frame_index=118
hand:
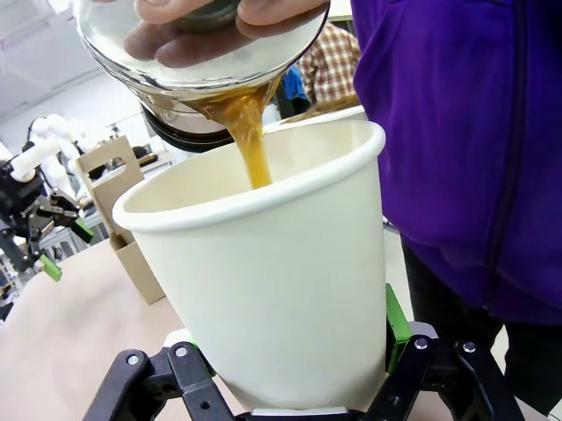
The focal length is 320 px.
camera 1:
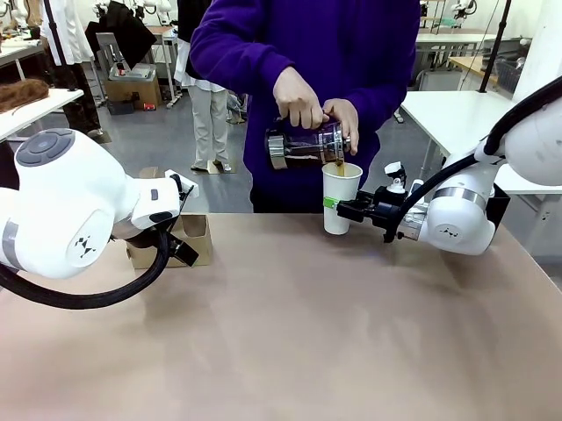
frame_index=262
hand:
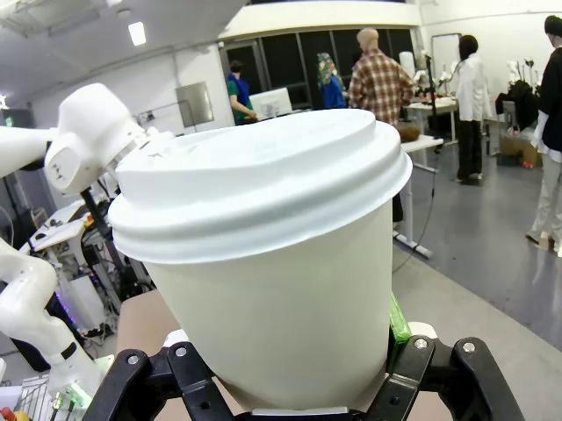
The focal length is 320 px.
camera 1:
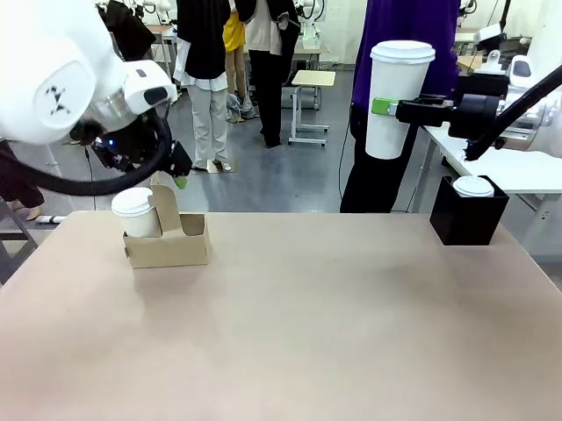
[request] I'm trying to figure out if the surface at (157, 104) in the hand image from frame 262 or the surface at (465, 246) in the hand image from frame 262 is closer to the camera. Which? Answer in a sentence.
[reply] Looking at the surface at (157, 104) in the hand image from frame 262 and the surface at (465, 246) in the hand image from frame 262, the camera sits closer to the surface at (465, 246) in the hand image from frame 262.
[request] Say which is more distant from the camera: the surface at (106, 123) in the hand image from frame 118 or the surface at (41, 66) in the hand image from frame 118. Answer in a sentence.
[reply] Seen from the camera, of the surface at (106, 123) in the hand image from frame 118 and the surface at (41, 66) in the hand image from frame 118 the further one is the surface at (106, 123) in the hand image from frame 118.
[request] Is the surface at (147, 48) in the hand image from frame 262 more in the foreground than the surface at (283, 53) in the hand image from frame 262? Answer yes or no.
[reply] yes
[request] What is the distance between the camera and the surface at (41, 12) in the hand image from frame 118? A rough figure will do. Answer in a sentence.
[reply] The surface at (41, 12) in the hand image from frame 118 has a depth from the camera of 1.9 metres.
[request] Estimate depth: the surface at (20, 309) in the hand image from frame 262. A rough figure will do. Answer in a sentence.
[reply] The image puts the surface at (20, 309) in the hand image from frame 262 at a depth of 0.5 metres.
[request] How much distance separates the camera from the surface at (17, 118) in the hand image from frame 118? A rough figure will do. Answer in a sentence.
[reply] The depth of the surface at (17, 118) in the hand image from frame 118 is 4.5 metres.
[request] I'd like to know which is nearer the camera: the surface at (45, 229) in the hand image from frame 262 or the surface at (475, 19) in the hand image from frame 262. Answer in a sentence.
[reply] Comparing the surface at (45, 229) in the hand image from frame 262 with the surface at (475, 19) in the hand image from frame 262, the nearer to the camera is the surface at (45, 229) in the hand image from frame 262.
